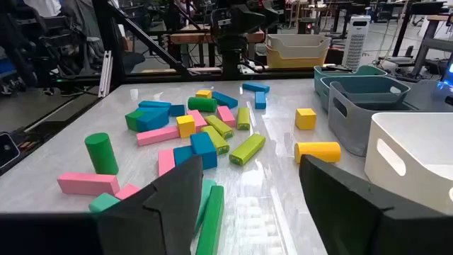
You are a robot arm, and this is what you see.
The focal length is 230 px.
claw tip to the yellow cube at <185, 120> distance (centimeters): 33
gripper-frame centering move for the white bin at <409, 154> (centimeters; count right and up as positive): [17, -5]
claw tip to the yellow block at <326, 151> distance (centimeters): 27
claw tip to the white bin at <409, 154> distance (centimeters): 21
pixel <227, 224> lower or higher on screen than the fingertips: lower
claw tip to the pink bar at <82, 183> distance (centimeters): 28
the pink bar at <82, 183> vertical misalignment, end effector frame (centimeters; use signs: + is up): -12
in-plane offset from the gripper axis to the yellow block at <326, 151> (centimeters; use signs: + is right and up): [14, -9]
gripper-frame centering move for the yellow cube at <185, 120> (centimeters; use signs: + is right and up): [-9, -8]
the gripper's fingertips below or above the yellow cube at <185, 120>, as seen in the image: below
